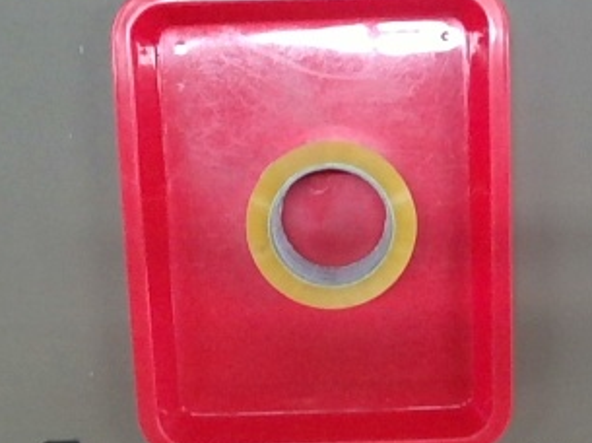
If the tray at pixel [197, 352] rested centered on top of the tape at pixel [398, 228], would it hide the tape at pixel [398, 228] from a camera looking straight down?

Yes

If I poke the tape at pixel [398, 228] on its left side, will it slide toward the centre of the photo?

No

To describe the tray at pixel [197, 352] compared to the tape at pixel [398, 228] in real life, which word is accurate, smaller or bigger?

Bigger

